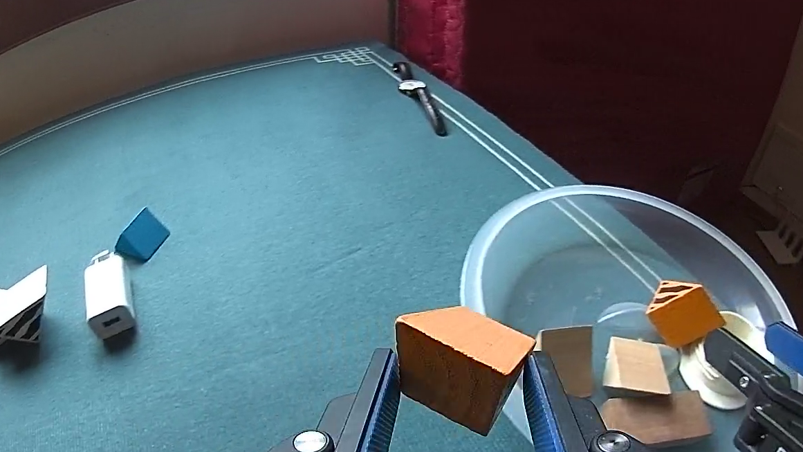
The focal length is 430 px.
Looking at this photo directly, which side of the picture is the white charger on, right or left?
left
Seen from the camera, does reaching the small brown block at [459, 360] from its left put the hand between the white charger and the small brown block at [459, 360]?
yes
